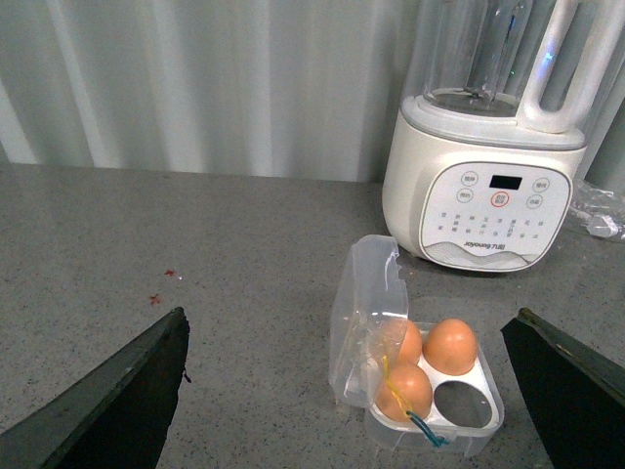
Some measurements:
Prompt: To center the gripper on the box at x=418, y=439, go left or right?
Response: Right

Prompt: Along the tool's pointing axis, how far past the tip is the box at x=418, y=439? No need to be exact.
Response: ~0.10 m

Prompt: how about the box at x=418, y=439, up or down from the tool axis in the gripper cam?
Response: Down

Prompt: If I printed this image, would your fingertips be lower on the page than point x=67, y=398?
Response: No

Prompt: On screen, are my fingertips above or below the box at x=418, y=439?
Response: Above

